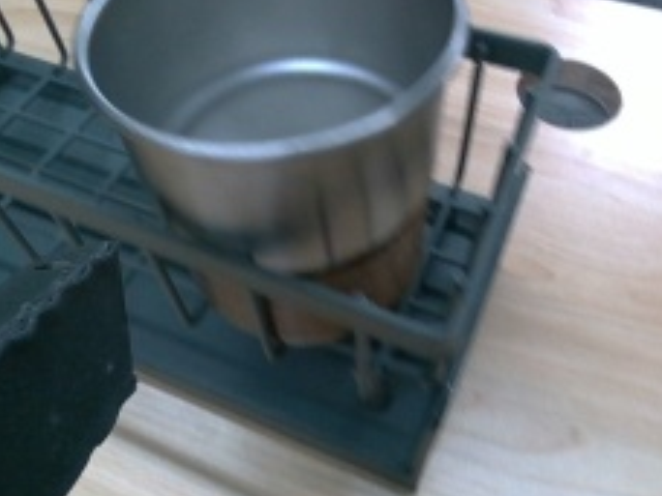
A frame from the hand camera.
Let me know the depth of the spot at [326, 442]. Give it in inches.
7.8 in

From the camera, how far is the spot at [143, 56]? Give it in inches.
5.9 in

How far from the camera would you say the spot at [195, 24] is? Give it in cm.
15.8 cm

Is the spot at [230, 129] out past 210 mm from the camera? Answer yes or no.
no

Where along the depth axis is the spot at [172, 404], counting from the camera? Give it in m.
0.219 m

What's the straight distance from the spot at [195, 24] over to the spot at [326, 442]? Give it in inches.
5.0 in

